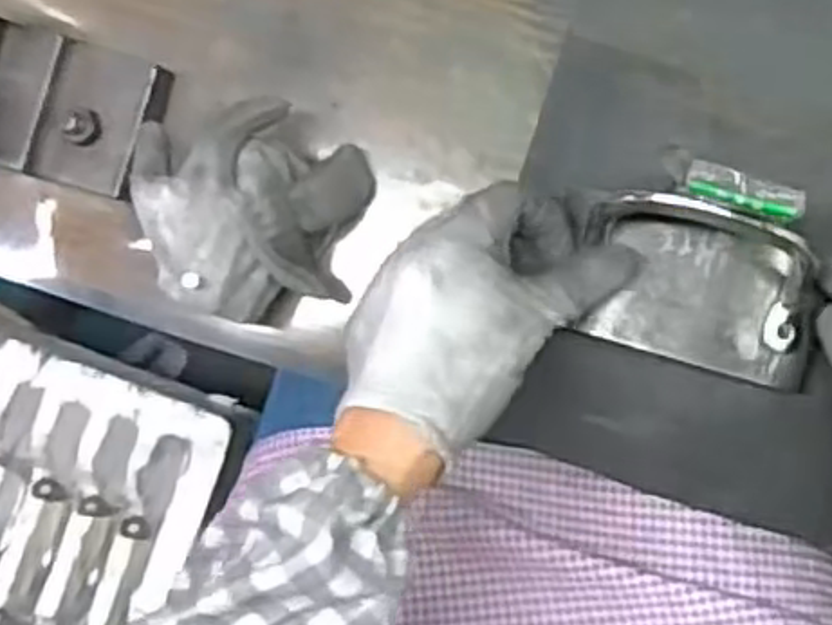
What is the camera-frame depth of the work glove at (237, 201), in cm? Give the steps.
Edges: (129, 194), (375, 194)
Actual size across the line of sight ~ 10.3 cm
Size in pixels = 375 - 129 = 246 px
Focal length ~ 1110 px
Depth = focal length * actual size / size in pixels = 1110 * 10.3 / 246 = 46.5 cm
